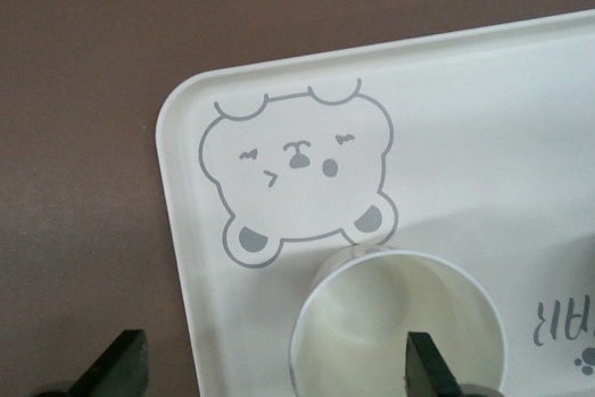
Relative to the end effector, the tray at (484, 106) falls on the right.
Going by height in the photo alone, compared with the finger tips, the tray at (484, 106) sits higher.
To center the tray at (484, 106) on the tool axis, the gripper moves 4.2 in right and 3.9 in up.
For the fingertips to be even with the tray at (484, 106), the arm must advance 3.2 in.
